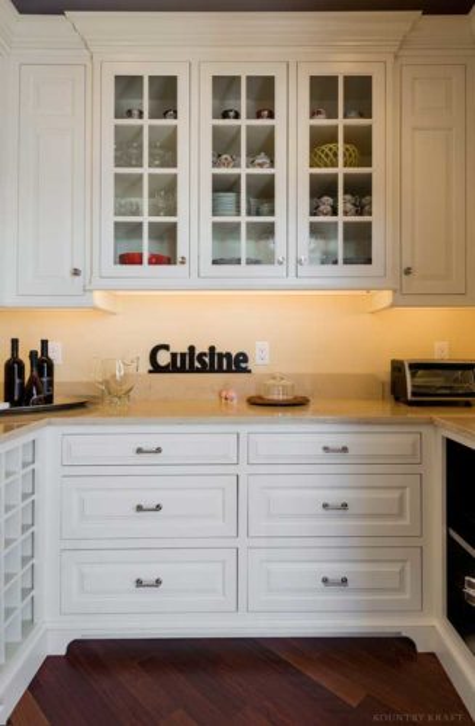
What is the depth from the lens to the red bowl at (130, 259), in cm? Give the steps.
Edges: (118, 258), (142, 258)
Physical size across the line of sight ≈ 10.9 cm
Apparent size = 142 − 118 = 24 px
Focal length ≈ 440 px
Depth = focal length × physical size / apparent size = 440 × 10.9 / 24 = 199.8 cm
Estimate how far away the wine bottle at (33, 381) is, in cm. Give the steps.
Edges: (34, 349), (33, 405)
Physical size across the line of sight ≈ 25.0 cm
Apparent size = √((34 − 33)² + (405 − 349)²) = 56 px
Depth = focal length × physical size / apparent size = 440 × 25.0 / 56 = 196.4 cm
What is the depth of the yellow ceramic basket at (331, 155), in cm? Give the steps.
Edges: (310, 155), (359, 155)
Physical size across the line of sight ≈ 21.9 cm
Apparent size = 359 − 310 = 49 px
Depth = focal length × physical size / apparent size = 440 × 21.9 / 49 = 196.7 cm
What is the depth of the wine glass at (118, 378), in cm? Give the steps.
Edges: (116, 358), (116, 404)
Physical size across the line of sight ≈ 21.3 cm
Apparent size = 404 − 358 = 46 px
Depth = focal length × physical size / apparent size = 440 × 21.3 / 46 = 203.7 cm
